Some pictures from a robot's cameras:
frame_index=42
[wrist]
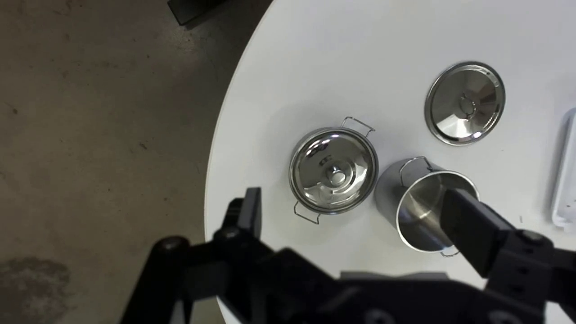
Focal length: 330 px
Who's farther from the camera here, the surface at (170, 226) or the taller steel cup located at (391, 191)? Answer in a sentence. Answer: In this photo, of the surface at (170, 226) and the taller steel cup located at (391, 191), the more distant one is the surface at (170, 226).
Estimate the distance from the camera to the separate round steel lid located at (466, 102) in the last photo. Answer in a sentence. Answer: From where the picture was taken, the separate round steel lid located at (466, 102) in the last photo is about 15.1 inches away.
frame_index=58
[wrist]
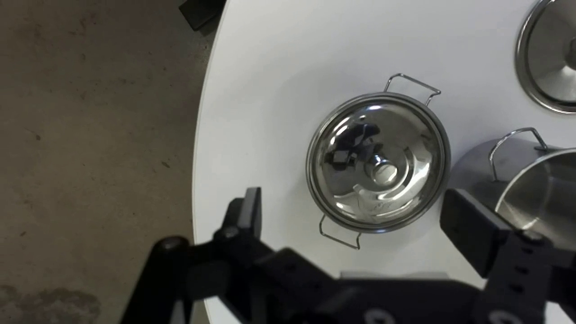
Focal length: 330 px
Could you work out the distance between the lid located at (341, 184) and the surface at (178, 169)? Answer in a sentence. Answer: The 3D distance between the lid located at (341, 184) and the surface at (178, 169) comes to 36.2 inches.
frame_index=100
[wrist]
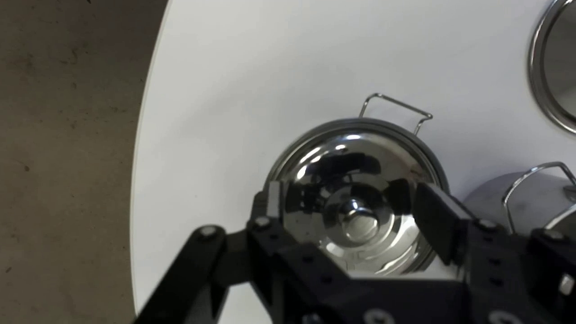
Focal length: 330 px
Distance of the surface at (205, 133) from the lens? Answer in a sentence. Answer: Looking through the camera, the surface at (205, 133) is about 8.5 inches away.
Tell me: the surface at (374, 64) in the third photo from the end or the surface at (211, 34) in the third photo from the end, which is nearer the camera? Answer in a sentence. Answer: Between the surface at (374, 64) in the third photo from the end and the surface at (211, 34) in the third photo from the end, the lens is nearest to the surface at (374, 64) in the third photo from the end.
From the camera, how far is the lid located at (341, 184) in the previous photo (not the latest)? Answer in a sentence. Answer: From where the picture was taken, the lid located at (341, 184) in the previous photo (not the latest) is about 9.0 inches away.
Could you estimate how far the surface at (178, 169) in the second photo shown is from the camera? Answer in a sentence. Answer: From the lens, the surface at (178, 169) in the second photo shown is about 41.8 inches away.
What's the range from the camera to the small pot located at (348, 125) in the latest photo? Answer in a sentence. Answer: The distance between the lens and the small pot located at (348, 125) in the latest photo is 6.9 inches.
